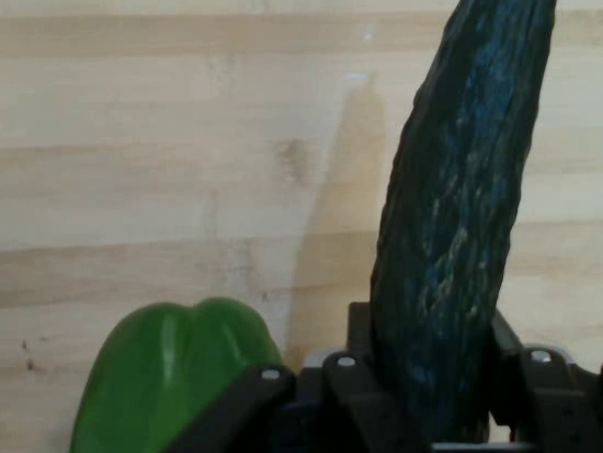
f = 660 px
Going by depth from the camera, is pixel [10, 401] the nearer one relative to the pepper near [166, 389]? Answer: No.
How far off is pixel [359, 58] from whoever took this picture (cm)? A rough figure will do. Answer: 34cm from the camera.
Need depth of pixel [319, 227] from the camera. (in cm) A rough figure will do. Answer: Maybe 30cm.
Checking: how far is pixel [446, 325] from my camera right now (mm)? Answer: Around 149mm.
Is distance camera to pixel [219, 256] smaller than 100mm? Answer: No.
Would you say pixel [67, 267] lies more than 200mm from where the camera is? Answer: Yes.
